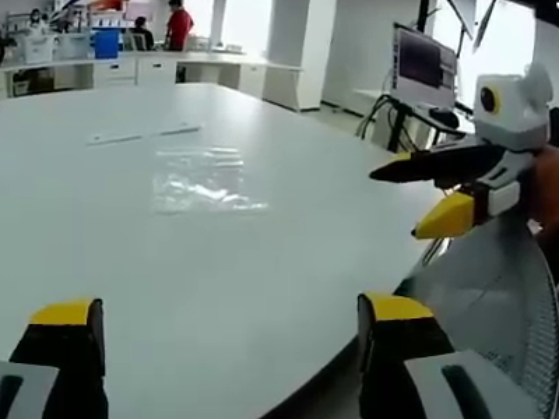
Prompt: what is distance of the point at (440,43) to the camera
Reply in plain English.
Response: I'd say 839 millimeters.

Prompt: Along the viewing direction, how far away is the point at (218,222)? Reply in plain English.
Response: The camera is 395 millimeters from the point at (218,222).

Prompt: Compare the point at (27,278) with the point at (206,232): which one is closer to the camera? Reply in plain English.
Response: The point at (27,278) is in front.

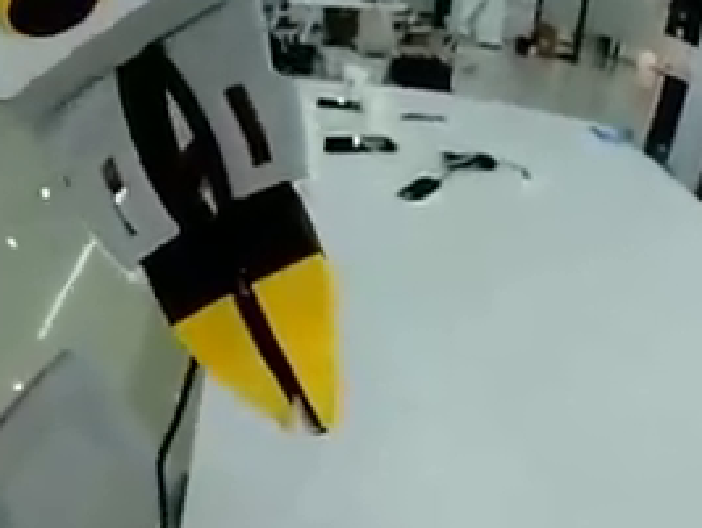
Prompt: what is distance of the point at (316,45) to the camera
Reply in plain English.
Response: I'd say 5268 millimeters.

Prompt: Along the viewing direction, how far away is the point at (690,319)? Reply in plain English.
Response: The camera is 793 millimeters from the point at (690,319).

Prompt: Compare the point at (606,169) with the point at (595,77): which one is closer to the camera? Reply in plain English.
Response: The point at (606,169) is in front.

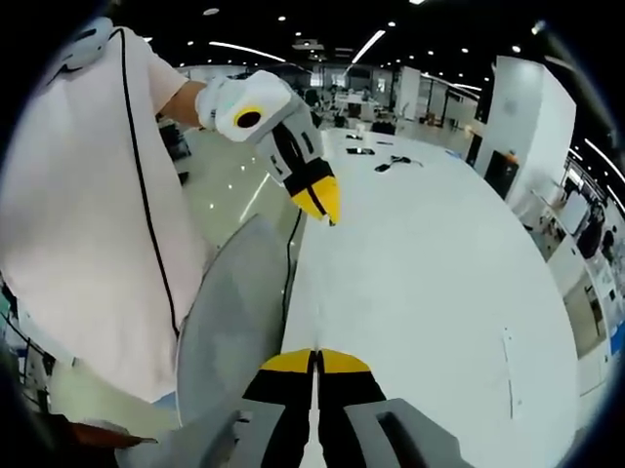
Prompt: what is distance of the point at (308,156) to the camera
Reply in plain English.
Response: I'd say 197 millimeters.

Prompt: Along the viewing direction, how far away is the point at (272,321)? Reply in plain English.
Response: The camera is 414 millimeters from the point at (272,321).

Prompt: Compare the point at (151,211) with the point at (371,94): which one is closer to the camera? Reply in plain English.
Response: The point at (151,211) is in front.

